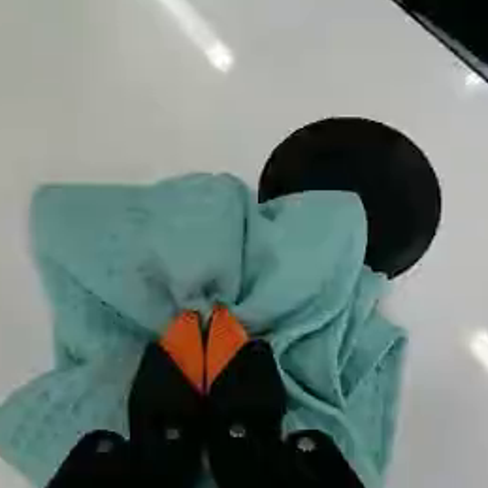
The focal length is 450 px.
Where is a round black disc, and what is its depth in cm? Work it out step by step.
Location: (381, 185)
Opposite edges: (285, 139), (436, 232)
Size in pixels = √((436 − 285)² + (232 − 139)²) = 177 px
Real size ≈ 8.7 cm
Distance from the camera = focal length × real size ÷ size in pixels = 450 × 8.7 ÷ 177 = 22.1 cm
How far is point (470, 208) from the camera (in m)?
0.21
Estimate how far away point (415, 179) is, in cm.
22.1
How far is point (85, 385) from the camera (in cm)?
19.3
